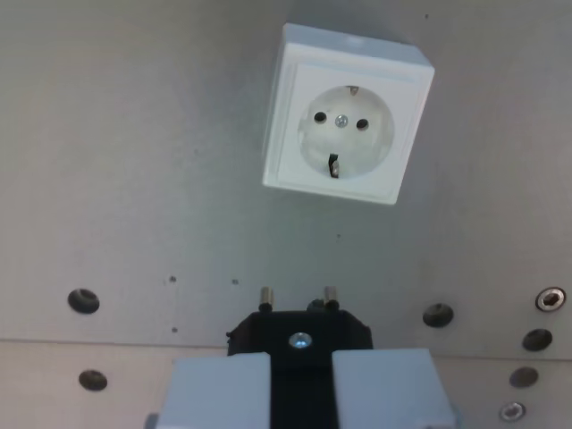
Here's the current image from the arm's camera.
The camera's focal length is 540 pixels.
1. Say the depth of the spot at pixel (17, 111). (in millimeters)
270 millimeters
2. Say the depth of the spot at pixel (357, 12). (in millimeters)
249 millimeters
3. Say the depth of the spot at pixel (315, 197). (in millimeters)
291 millimeters
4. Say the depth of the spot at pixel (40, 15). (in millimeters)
250 millimeters
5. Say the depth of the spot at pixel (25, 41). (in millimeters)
255 millimeters
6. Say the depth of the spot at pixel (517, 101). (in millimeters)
268 millimeters
